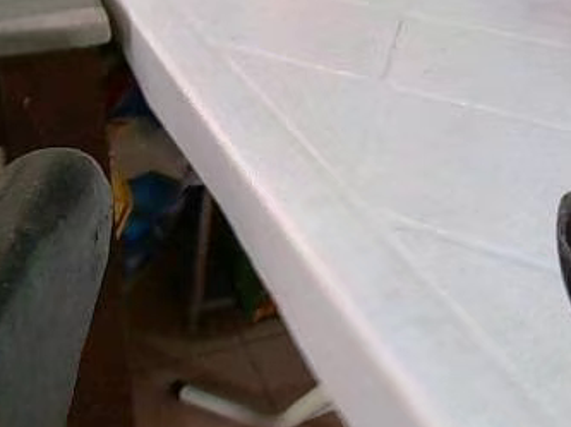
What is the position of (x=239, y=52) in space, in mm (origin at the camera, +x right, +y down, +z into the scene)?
(-25, -89, 378)

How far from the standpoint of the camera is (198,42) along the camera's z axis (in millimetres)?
387

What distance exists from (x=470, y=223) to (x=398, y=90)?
0.109 meters

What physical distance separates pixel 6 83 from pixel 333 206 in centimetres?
23.5

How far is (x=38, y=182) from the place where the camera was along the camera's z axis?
8.6 cm

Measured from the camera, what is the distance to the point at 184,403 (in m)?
1.033

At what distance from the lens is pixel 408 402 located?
0.644 ft

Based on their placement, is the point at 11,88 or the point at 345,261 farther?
the point at 11,88

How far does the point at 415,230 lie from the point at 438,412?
8.3 cm

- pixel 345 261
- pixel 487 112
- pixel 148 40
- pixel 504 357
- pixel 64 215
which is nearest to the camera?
pixel 64 215

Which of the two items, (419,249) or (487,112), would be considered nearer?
(419,249)

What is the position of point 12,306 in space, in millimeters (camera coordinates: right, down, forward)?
(-26, 9, 67)

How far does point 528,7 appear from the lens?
17.95 inches

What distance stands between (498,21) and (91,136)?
0.271 m

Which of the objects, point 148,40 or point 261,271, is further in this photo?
point 148,40

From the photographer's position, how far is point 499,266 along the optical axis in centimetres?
24.5

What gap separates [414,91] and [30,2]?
0.247 m

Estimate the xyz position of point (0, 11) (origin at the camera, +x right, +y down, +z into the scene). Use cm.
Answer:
(-17.1, -12.2, 41.1)

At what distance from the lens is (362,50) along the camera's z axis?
386 mm

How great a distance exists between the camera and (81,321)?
0.298 ft

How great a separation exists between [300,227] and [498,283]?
72 millimetres

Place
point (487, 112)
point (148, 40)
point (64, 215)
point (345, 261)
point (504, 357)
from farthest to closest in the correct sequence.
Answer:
point (148, 40) → point (487, 112) → point (345, 261) → point (504, 357) → point (64, 215)

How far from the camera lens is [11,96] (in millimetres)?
409
